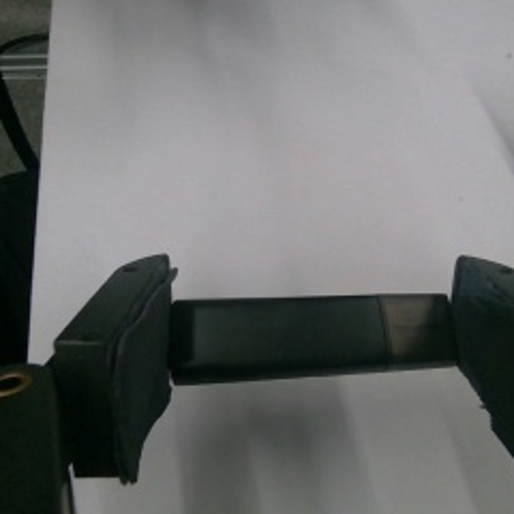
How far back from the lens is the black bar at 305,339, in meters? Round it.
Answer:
0.08 m.
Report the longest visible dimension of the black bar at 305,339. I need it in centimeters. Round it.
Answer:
5 cm.
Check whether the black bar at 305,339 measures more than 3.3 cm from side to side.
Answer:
No.
